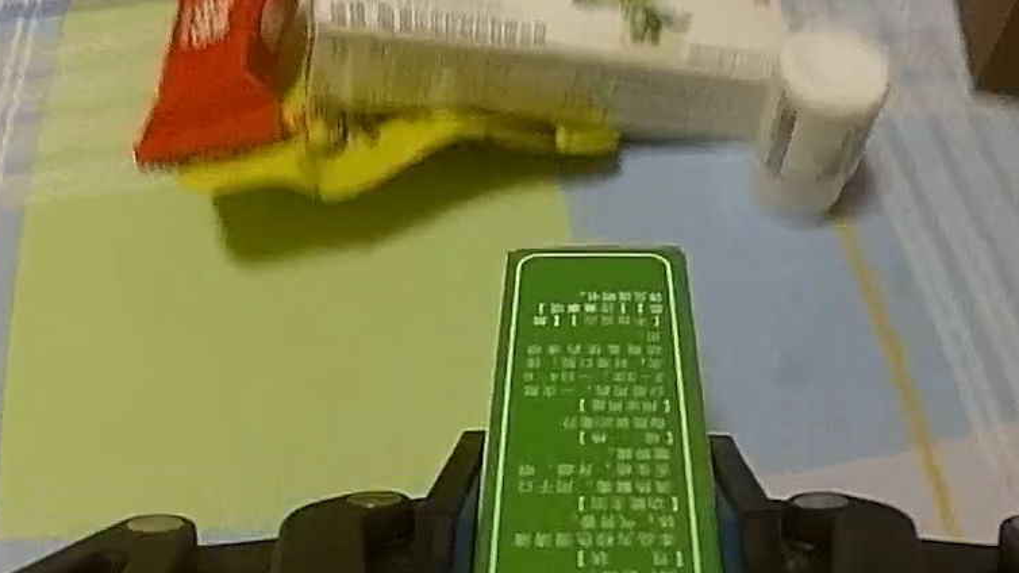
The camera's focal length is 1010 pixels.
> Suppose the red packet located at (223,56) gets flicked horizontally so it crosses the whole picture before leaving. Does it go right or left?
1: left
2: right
2: right
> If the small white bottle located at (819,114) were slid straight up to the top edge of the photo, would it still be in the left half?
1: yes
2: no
2: no
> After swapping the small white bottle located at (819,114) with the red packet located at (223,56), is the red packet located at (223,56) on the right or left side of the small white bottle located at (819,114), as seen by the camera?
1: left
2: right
2: right
